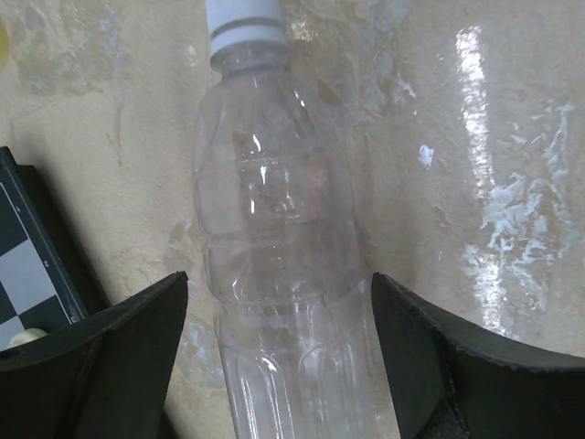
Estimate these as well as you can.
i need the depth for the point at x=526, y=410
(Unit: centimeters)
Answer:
The point at x=526, y=410 sits about 5.3 centimeters away.
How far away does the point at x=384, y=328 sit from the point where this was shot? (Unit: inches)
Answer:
Close to 5.0 inches.
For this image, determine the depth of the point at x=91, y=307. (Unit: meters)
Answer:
Looks like 0.203 meters.
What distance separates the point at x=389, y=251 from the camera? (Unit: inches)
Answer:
Depth: 6.8 inches.
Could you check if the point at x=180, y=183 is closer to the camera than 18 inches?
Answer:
yes
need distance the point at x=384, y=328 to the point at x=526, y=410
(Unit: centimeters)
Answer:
Roughly 7.4 centimeters.
